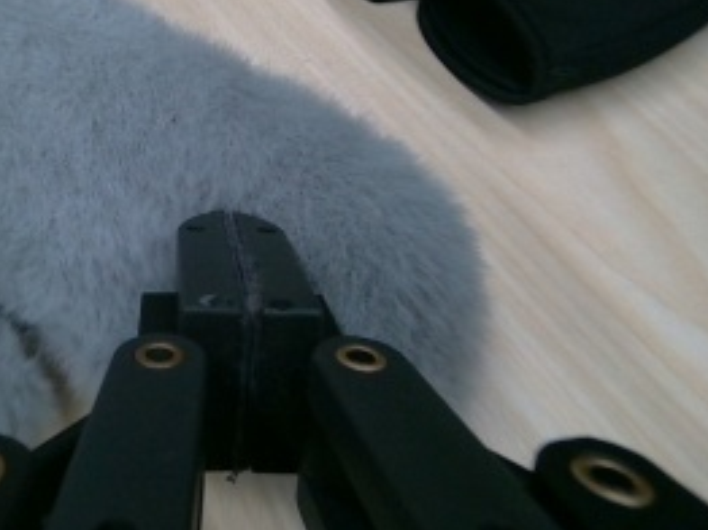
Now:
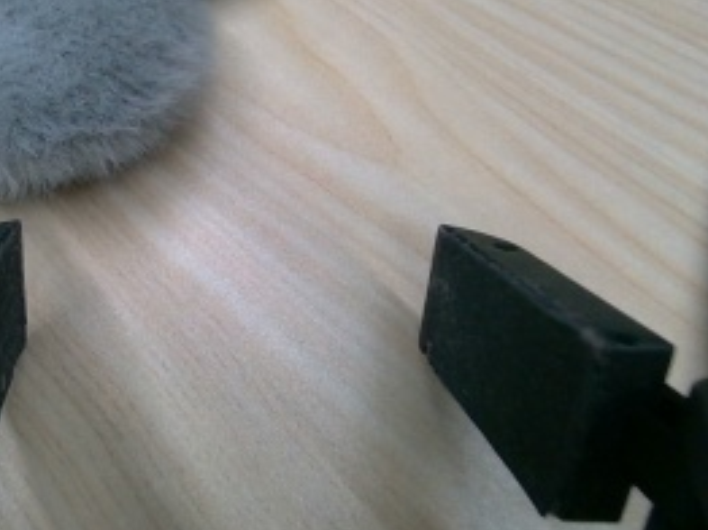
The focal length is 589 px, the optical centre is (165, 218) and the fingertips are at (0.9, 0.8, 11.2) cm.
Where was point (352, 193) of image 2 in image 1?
[675, 356]
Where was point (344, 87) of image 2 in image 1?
[672, 239]
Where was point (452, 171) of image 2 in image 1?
out of view
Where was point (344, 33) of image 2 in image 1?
[677, 178]
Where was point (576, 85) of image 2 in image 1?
out of view
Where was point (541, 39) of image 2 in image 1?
out of view
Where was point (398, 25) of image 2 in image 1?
out of view
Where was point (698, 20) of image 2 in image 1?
out of view
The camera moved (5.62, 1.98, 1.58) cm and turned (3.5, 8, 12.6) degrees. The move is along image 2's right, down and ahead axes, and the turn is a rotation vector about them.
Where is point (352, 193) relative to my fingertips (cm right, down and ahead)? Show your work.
Same point in image 1: (675, 356)
Lens distortion: small
Corrected for the turn = (675, 356) rotated by (-3.5, -8, -12.6) degrees = (569, 282)
Disparity in x = 569 − 352 = 217 px
Pixels from centre = 569 − 165 = 404 px
Depth = (focal length × move right − pixels from centre × move ahead) / disparity = (589 × 5.62 − 404 × 1.58) / 217 = (3310.18 − 638.32) / 217 = 2671.86 / 217 = 12.3 cm
Right of the camera = (x − centre x) × depth / focal length = (352 − 165) × 12.3 / 589 = 3.9 cm
Down from the camera = (y − centre y) × depth / focal length = (193 − 218) × 12.3 / 589 = -0.5 cm
From the fingertips = (right, down, depth) − fingertips = (3.9, -0.5, 12.3) − (0.9, 0.8, 11.2) = (3.0, -1.3, 1.1) cm
Between the fingers? maybe
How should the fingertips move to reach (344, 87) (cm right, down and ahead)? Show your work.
Same point in image 1: (672, 239)
Lens distortion: small
Corrected for the turn = (672, 239) rotated by (-3.5, -8, -12.6) degrees = (540, 179)
Disparity in x = 540 − 344 = 196 px
Pixels from centre = 540 − 165 = 375 px
Depth = (focal length × move right − pixels from centre × move ahead) / disparity = (589 × 5.62 − 375 × 1.58) / 196 = (3310.18 − 592.5) / 196 = 2717.68 / 196 = 13.9 cm
Right of the camera = (x − centre x) × depth / focal length = (344 − 165) × 13.9 / 589 = 4.2 cm
Down from the camera = (y − centre y) × depth / focal length = (87 − 218) × 13.9 / 589 = -3.1 cm
From the fingertips = (right, down, depth) − fingertips = (4.2, -3.1, 13.9) − (0.9, 0.8, 11.2) = (3.3, -3.9, 2.7) cm
Between the fingers? no
